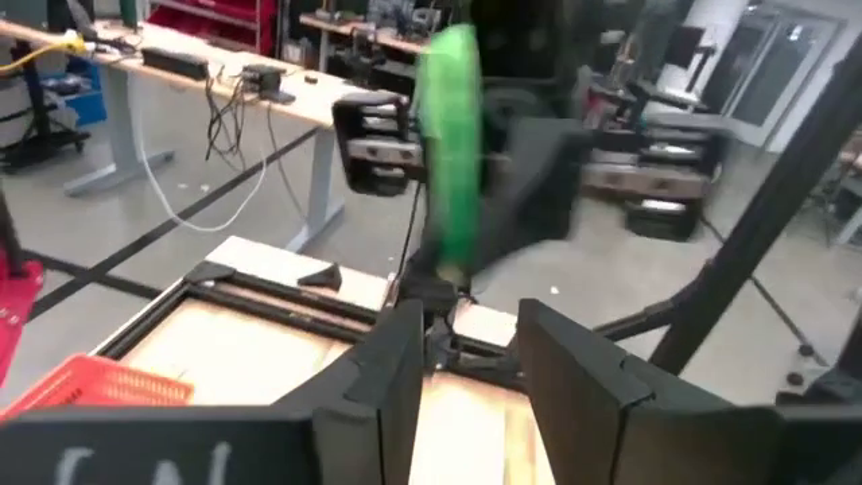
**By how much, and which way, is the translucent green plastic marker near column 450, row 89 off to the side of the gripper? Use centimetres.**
0.6 cm left

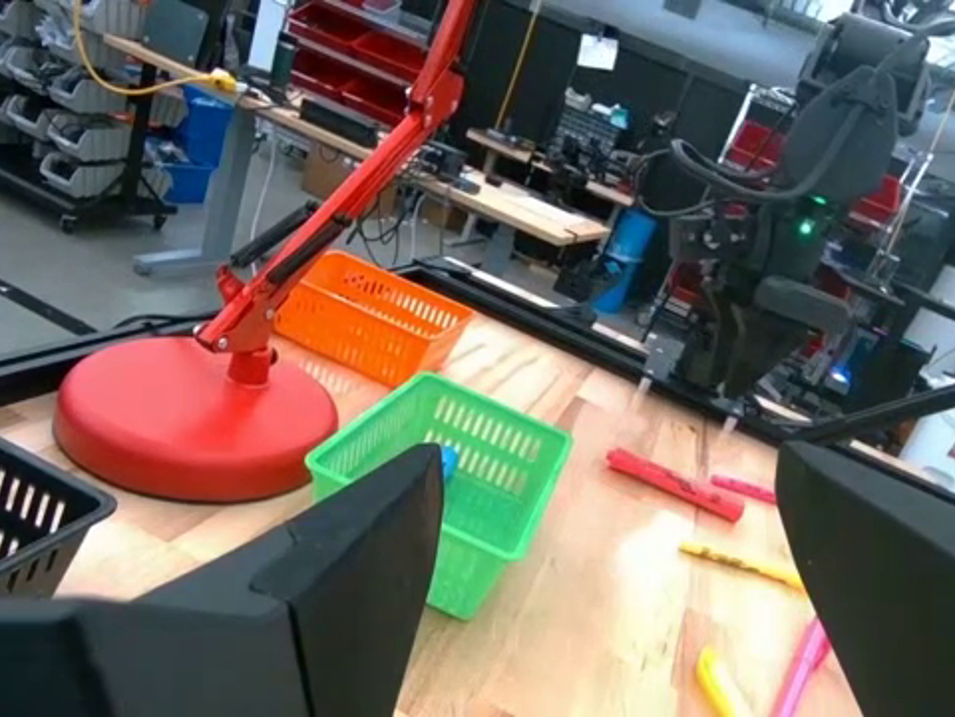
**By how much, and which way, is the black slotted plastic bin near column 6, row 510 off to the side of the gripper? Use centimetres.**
22.6 cm left

